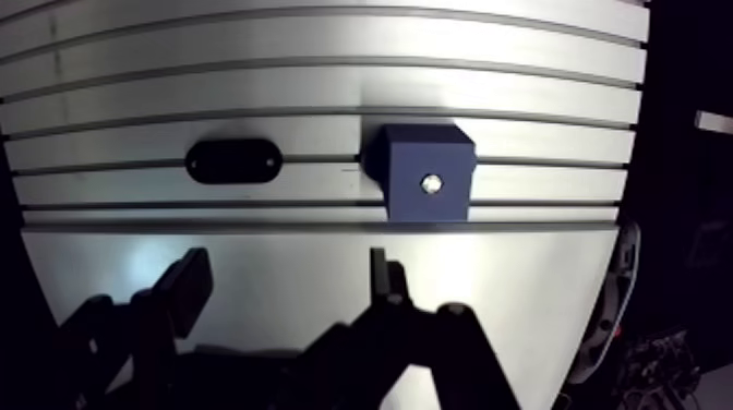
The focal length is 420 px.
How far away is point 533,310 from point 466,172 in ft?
0.84

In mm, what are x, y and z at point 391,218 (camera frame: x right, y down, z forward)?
(26, 2, 378)

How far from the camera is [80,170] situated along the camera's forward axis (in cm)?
42.0

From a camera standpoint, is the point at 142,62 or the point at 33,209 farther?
the point at 33,209

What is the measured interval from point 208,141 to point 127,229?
0.522ft

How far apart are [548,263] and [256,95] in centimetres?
38.5

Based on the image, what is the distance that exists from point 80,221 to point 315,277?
0.32 m

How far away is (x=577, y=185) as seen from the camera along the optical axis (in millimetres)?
444

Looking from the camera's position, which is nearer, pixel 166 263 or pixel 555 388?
pixel 166 263

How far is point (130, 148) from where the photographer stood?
16.08 inches

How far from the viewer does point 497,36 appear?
1.218 ft

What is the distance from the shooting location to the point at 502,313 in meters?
0.51

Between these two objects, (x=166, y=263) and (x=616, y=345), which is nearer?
(x=166, y=263)

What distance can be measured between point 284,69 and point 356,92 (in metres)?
0.07

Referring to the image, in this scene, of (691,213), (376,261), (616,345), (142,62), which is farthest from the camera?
(616,345)

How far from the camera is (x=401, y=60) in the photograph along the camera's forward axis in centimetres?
38.8

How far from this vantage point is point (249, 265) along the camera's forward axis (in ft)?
1.52

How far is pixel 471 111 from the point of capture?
0.41 meters

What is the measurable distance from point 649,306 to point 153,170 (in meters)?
2.26

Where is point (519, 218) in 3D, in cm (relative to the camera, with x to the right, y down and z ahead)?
(18.2, 0.2, 46.1)

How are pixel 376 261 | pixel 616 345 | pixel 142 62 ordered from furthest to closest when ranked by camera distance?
pixel 616 345 → pixel 142 62 → pixel 376 261

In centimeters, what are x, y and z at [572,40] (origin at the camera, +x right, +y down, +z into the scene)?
(22.0, -18.5, 37.1)

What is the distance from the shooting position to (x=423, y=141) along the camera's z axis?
1.150 feet
